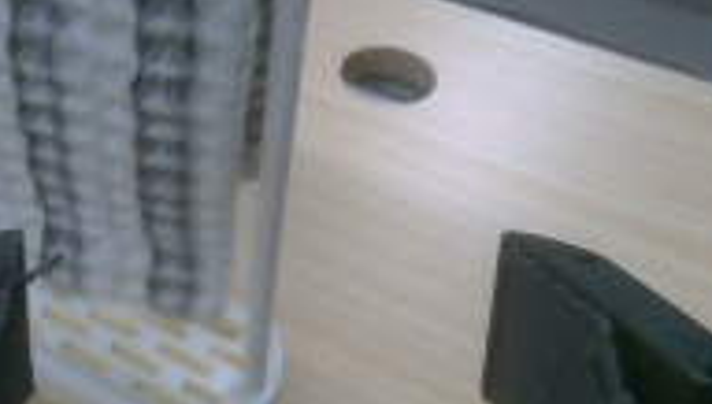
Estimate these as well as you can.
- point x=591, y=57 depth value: 475mm
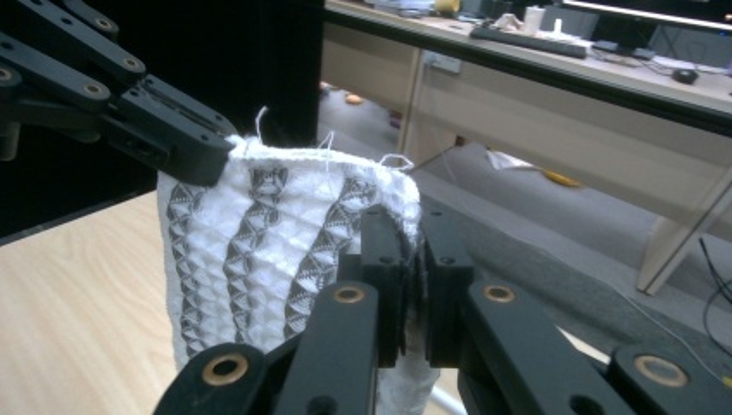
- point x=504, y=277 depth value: 1453mm
